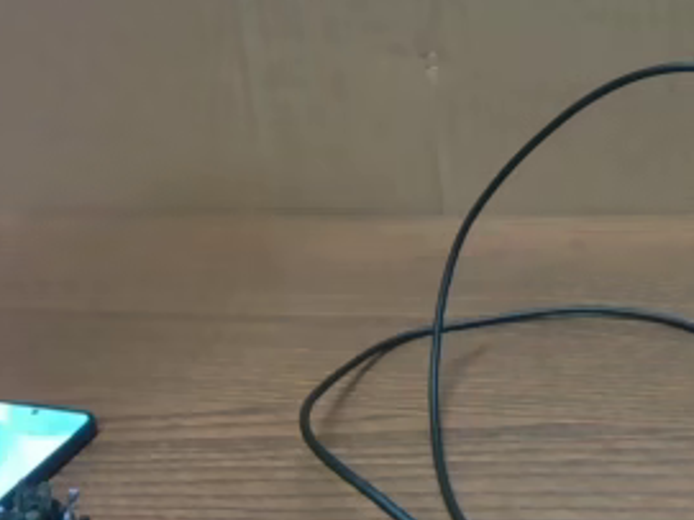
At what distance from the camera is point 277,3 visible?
634 millimetres

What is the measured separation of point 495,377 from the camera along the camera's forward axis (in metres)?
0.443

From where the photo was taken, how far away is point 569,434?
0.390m

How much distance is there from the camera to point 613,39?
0.555 metres

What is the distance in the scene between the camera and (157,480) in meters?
0.418

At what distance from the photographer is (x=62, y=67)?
2.371 ft

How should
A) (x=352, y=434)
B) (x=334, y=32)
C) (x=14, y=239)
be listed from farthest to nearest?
1. (x=14, y=239)
2. (x=334, y=32)
3. (x=352, y=434)

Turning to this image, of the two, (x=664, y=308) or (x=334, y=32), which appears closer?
(x=664, y=308)

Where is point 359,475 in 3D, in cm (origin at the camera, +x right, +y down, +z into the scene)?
(0.7, 9.5, 37.7)

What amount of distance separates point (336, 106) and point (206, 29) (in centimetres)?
11.5

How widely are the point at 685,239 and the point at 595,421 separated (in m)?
0.215

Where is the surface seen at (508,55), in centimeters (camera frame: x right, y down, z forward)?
(11.7, -14.8, 58.6)

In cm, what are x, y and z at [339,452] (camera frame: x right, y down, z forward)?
(-0.2, 9.3, 41.2)

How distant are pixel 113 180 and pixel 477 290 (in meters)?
0.365

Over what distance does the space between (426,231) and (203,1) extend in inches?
9.52

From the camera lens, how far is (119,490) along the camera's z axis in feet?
1.371

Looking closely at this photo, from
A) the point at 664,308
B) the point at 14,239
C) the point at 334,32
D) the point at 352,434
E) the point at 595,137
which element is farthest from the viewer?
the point at 14,239

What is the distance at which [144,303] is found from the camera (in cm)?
59.3

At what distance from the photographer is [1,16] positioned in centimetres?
72.3

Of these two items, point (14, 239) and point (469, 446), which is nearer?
point (469, 446)

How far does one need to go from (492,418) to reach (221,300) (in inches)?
9.16

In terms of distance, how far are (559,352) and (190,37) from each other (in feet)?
1.279

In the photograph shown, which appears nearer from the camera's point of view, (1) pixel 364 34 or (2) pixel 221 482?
(2) pixel 221 482
